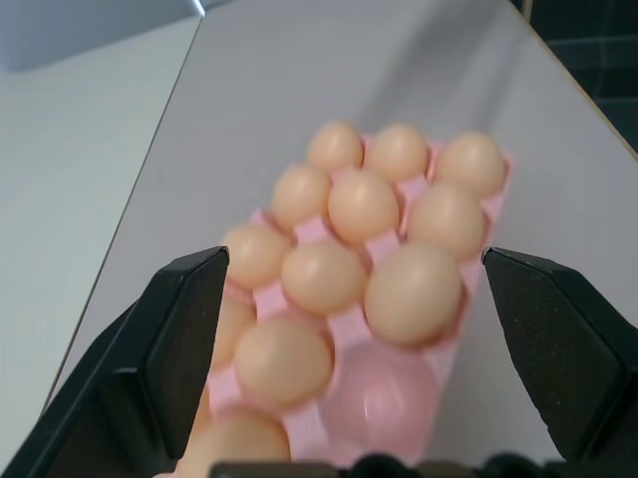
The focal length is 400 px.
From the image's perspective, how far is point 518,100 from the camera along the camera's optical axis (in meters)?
0.290

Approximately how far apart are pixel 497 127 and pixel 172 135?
299 mm

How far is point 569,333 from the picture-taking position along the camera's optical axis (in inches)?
2.80

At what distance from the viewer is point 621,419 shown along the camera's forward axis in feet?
0.202

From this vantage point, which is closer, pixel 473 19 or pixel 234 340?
pixel 234 340

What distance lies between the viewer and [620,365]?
60 millimetres

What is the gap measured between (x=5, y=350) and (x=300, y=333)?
239 mm

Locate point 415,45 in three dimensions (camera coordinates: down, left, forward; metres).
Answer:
(-0.189, -0.093, 0.376)

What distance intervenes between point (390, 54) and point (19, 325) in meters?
0.389

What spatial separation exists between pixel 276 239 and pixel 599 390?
168mm

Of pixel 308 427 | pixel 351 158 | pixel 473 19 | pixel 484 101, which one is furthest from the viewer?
pixel 473 19

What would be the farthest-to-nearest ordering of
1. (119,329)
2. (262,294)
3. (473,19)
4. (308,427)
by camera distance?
(473,19)
(262,294)
(308,427)
(119,329)

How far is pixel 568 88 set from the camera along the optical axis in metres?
0.284

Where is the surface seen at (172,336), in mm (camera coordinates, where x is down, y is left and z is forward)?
(16, 25, 67)

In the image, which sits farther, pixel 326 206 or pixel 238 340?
pixel 326 206

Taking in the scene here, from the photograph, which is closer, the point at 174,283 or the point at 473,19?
the point at 174,283

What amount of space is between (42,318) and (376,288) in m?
0.257

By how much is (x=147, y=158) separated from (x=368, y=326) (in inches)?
11.92

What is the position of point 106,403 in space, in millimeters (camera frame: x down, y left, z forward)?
(24, 32, 58)

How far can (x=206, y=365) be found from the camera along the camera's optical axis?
86 millimetres

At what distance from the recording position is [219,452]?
150mm

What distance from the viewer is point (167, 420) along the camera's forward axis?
0.216 feet

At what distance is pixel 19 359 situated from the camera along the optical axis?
0.265 meters
